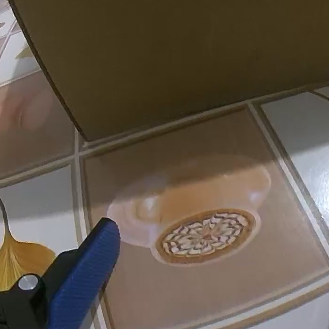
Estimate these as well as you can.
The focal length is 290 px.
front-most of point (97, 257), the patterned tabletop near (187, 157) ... point (97, 257)
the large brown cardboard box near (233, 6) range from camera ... 9.9 cm
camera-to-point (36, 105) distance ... 18.7 cm
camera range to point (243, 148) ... 13.5 cm
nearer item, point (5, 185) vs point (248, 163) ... point (248, 163)
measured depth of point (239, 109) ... 14.8 cm
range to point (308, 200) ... 11.4 cm
